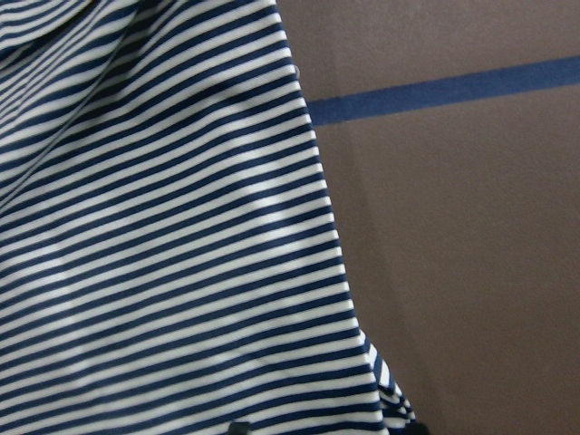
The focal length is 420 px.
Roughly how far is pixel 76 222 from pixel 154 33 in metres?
0.085

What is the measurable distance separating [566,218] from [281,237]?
0.104 meters

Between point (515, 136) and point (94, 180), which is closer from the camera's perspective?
point (515, 136)

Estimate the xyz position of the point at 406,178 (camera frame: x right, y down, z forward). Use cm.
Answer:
(4.4, -1.4, 16.0)

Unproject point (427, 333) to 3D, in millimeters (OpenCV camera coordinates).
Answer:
(51, 44, 158)

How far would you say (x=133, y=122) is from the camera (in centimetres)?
17.2

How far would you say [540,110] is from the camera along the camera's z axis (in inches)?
6.03

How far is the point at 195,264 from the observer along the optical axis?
0.167 meters

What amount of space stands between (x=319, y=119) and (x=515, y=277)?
0.309ft

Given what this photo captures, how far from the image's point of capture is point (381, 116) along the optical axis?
0.162 meters

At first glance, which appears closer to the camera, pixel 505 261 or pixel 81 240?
pixel 505 261

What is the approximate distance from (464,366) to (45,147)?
187mm

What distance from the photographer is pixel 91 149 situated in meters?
0.176

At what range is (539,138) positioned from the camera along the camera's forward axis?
153 millimetres

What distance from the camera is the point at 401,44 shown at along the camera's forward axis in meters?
0.161

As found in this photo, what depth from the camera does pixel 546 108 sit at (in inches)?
6.01

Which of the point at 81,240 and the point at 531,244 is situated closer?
the point at 531,244

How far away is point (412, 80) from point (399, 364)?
109 mm

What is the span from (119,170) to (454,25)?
0.145m

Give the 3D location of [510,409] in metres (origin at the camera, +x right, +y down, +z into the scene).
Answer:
(0.080, 0.071, 0.153)

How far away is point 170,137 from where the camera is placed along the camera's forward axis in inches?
6.68
